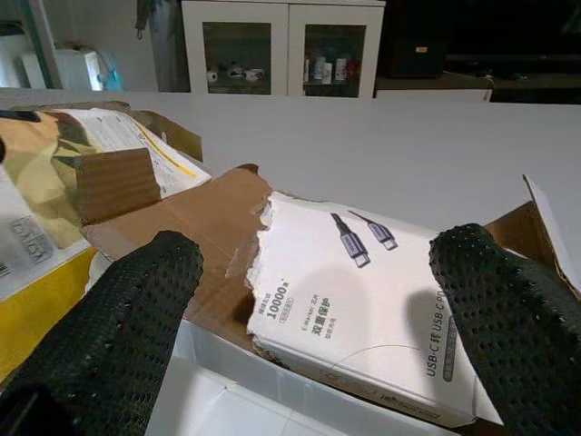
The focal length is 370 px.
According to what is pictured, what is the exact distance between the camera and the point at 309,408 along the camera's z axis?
117 millimetres

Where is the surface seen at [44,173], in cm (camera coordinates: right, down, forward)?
(-11.2, -1.8, 16.6)

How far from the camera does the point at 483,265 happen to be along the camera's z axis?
8.1cm

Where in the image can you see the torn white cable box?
(363, 291)

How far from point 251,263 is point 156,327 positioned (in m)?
0.060

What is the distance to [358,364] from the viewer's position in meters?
0.114

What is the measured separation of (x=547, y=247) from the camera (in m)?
0.147

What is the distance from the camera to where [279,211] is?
6.13 inches

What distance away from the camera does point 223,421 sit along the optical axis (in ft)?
0.389

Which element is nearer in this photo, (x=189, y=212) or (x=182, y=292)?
(x=182, y=292)

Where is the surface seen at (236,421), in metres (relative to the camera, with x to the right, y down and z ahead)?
(-0.017, 0.068, 0.118)

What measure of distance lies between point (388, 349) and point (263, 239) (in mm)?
59

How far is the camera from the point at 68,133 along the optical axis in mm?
188

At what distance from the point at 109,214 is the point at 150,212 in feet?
0.071

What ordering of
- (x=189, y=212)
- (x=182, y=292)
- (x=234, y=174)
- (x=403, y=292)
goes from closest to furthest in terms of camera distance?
(x=182, y=292), (x=403, y=292), (x=189, y=212), (x=234, y=174)

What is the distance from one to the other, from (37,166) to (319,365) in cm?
14.9

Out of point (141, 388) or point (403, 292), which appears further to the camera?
point (403, 292)

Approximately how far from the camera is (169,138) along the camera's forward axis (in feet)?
0.875
